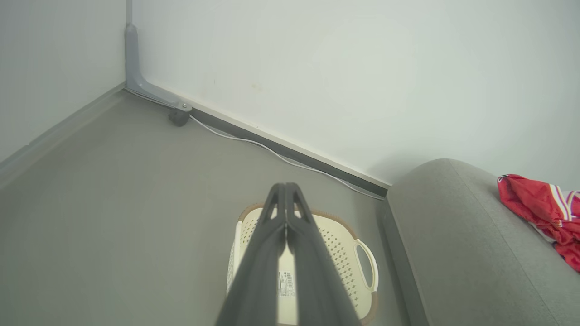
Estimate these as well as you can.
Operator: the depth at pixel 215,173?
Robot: 26.9 inches.
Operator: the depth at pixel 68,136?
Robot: 21.7 inches.
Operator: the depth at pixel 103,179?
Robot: 20.6 inches.
